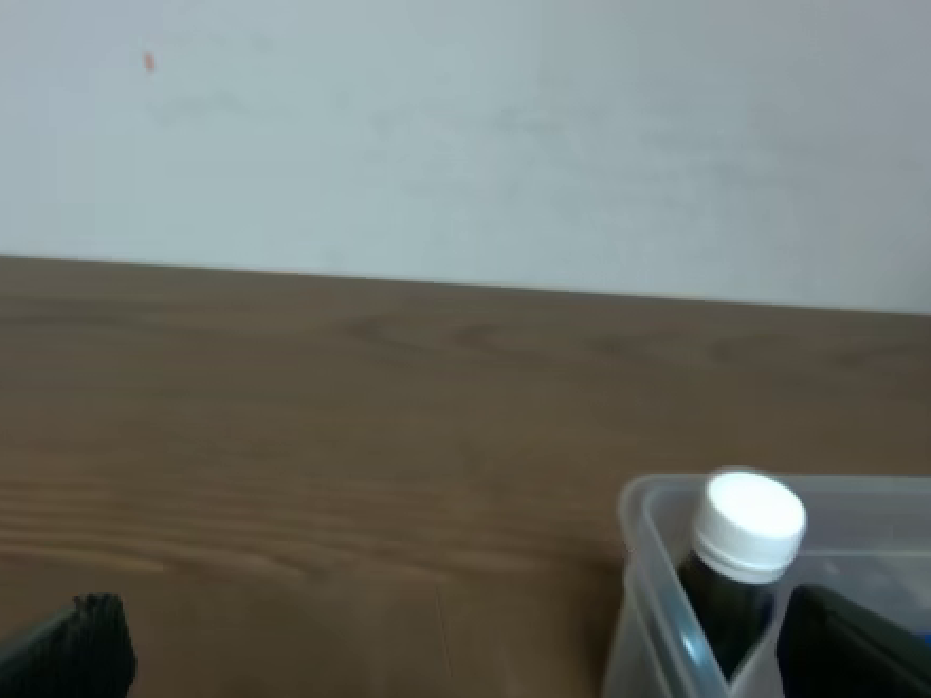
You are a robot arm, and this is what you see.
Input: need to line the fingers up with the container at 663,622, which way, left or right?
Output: right
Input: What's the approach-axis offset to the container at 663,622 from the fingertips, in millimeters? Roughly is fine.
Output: 70
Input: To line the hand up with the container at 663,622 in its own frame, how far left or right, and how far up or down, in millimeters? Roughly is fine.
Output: right by 62, down by 71
